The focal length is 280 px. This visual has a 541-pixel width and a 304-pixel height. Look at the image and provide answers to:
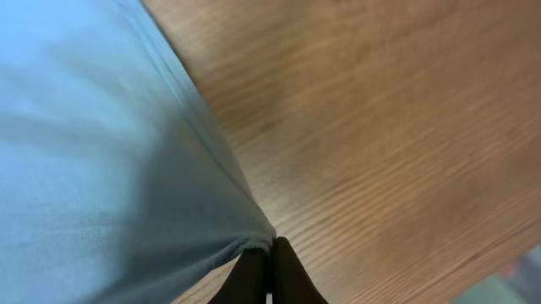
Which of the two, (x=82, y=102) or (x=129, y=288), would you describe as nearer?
(x=82, y=102)

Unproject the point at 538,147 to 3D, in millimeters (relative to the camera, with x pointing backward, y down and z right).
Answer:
(-332, -4, 330)

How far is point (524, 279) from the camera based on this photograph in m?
0.41

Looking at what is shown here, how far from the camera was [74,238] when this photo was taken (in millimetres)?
228

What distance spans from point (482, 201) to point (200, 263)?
34.2cm

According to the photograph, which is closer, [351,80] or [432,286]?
[351,80]

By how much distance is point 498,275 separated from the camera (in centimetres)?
38.9

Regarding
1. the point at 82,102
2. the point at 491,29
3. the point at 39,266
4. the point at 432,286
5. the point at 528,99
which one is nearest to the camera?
the point at 82,102

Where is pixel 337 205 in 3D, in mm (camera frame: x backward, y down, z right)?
(-290, 58, 74)

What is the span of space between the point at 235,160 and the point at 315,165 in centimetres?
7.9

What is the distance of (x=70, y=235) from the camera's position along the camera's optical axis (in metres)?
0.23

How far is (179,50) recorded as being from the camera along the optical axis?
212 mm

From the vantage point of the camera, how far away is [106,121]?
0.21 meters

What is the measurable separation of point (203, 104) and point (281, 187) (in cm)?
10.8

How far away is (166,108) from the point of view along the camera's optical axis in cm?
21.9

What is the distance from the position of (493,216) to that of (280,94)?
0.33m

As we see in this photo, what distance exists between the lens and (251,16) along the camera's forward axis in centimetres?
21.6
